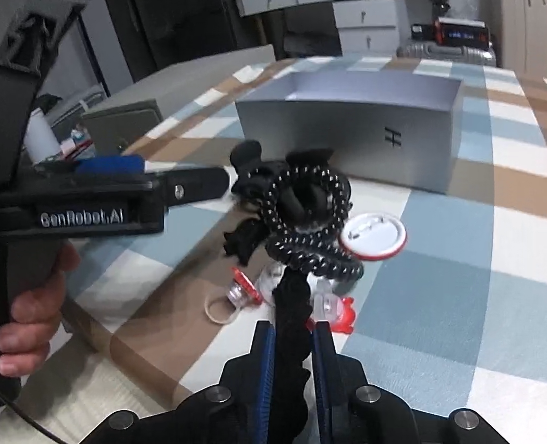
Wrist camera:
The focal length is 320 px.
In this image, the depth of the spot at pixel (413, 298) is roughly 15.2 cm.
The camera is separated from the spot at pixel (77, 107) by 148.4 cm.
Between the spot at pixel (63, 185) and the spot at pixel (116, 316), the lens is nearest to the spot at pixel (63, 185).
